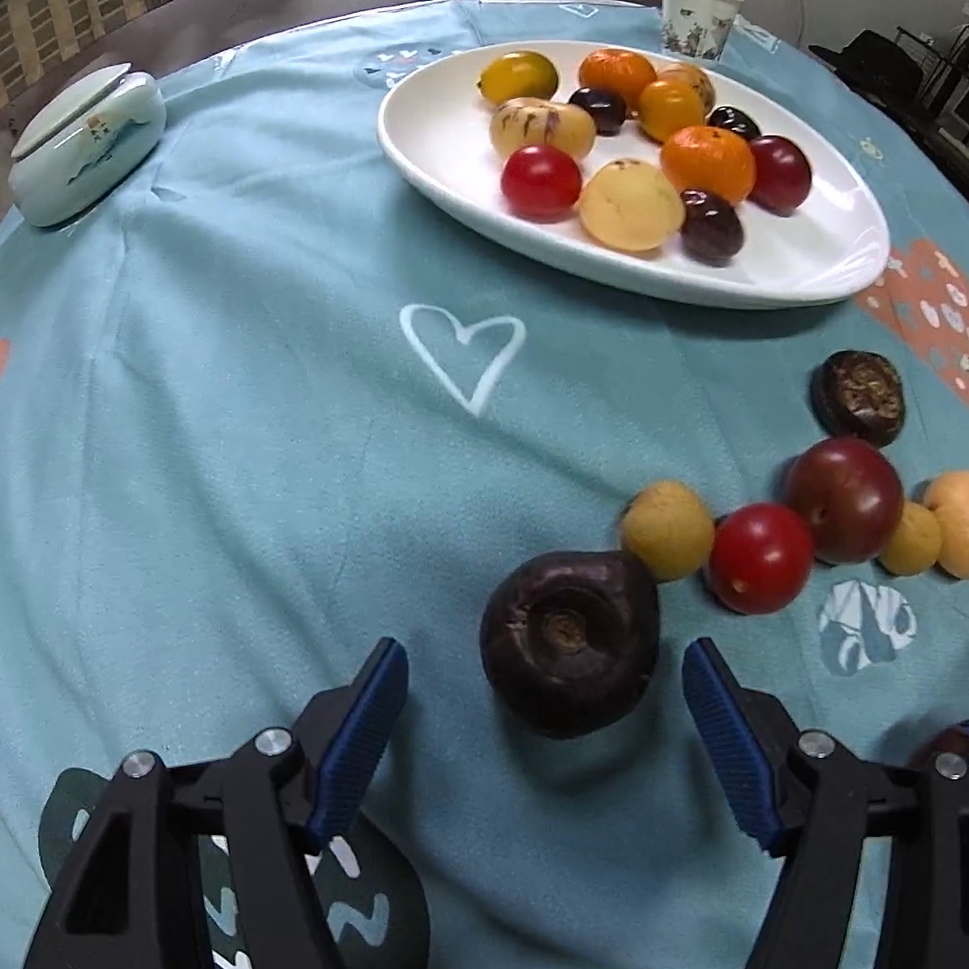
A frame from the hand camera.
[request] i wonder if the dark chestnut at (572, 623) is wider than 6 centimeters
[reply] Nope.
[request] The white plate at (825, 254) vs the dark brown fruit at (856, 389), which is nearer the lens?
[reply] dark brown fruit
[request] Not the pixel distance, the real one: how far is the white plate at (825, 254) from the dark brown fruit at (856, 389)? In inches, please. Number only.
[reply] 4
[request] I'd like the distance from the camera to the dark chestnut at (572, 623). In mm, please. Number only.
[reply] 114
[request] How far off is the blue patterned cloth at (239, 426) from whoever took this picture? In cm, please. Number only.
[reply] 14
